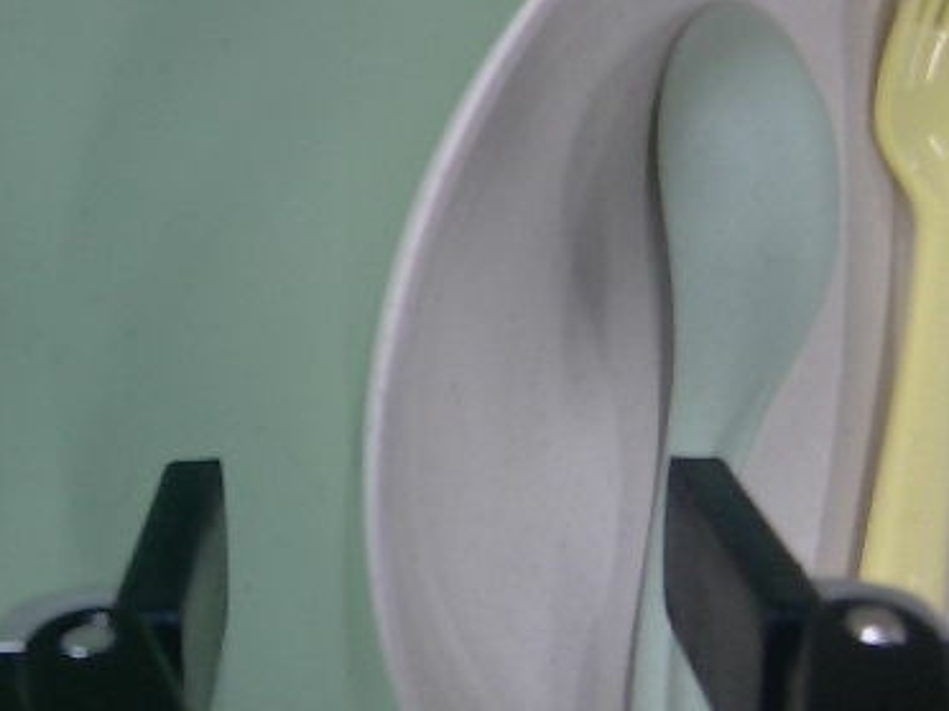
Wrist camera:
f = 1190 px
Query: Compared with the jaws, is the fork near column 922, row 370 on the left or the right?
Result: Right for the fork near column 922, row 370.
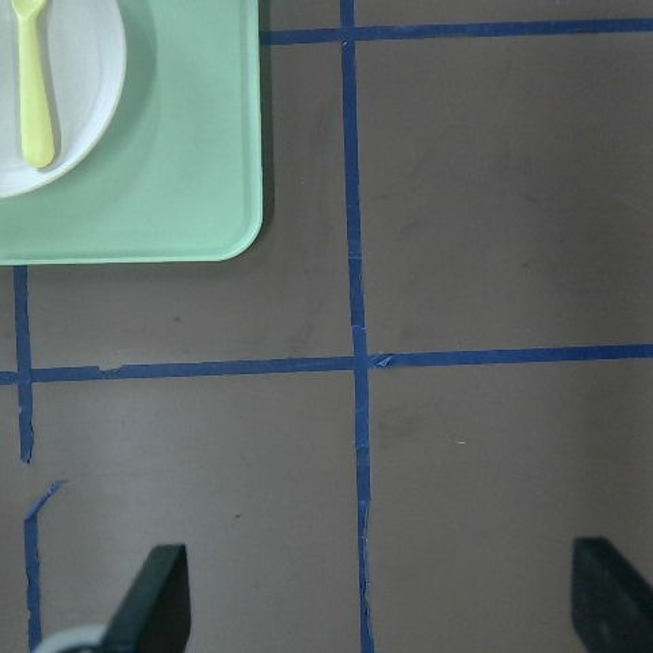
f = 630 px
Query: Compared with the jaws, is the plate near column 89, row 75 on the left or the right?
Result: Left for the plate near column 89, row 75.
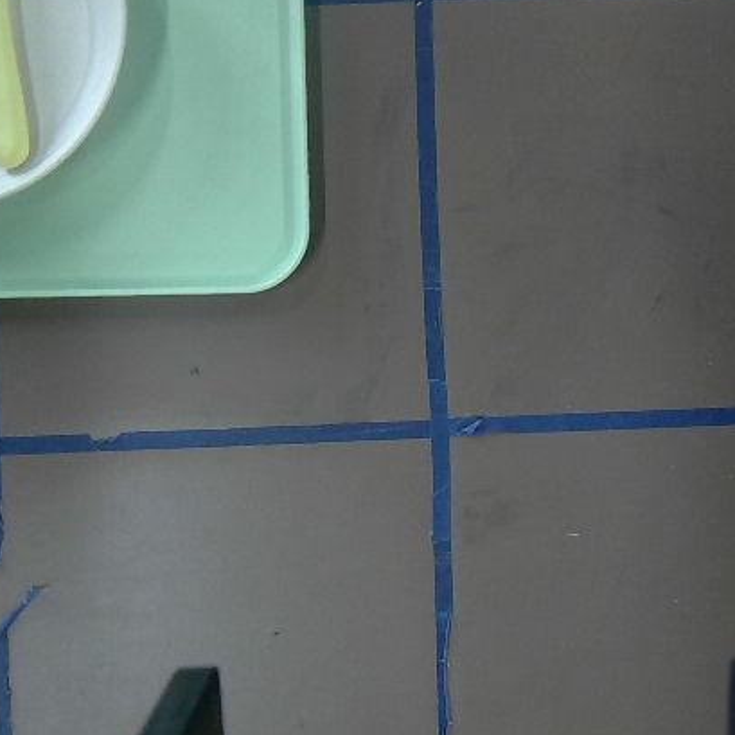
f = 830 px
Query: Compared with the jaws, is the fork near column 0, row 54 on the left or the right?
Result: Left for the fork near column 0, row 54.
